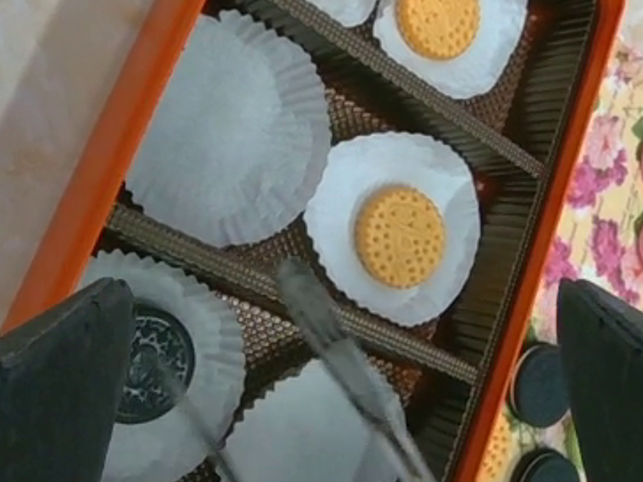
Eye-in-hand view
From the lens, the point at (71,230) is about 0.262 m away.
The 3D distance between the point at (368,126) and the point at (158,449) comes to 0.170 m.
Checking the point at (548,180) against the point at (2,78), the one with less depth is the point at (2,78).
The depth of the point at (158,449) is 0.308 m.
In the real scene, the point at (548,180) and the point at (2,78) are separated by 0.249 m, point to point.
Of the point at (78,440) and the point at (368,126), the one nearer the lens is the point at (78,440).
